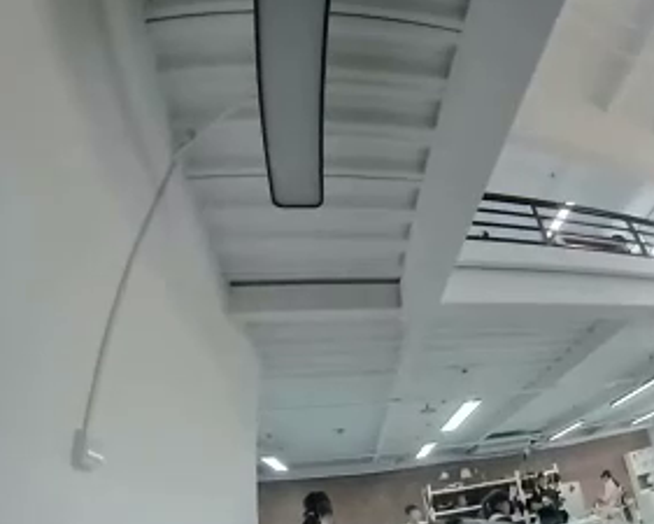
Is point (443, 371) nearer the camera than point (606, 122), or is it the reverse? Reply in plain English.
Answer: It's point (443, 371).
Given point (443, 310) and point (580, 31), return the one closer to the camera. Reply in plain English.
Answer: I'd say point (443, 310).
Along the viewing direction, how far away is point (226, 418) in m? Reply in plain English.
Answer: Maybe 2.14 m.
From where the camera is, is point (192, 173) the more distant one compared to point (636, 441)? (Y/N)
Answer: N.
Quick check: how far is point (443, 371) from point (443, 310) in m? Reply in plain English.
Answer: Roughly 1.67 m in a straight line.
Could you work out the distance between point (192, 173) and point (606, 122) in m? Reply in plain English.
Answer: My estimate is 5.55 m.
